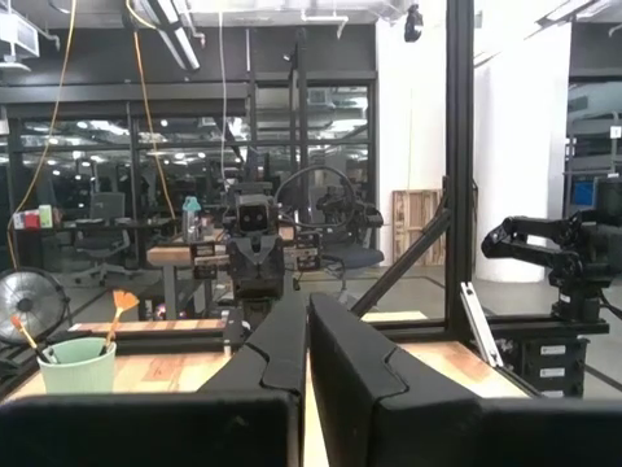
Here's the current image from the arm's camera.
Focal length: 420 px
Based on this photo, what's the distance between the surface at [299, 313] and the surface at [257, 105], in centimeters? 407.6 centimeters
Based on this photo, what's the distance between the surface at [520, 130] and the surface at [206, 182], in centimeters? 290.5 centimeters
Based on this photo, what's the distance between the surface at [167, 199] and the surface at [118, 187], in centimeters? 52.2 centimeters
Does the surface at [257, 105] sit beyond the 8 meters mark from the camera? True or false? false
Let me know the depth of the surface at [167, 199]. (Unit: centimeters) 403.0 centimeters
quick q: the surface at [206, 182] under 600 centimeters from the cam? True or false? true
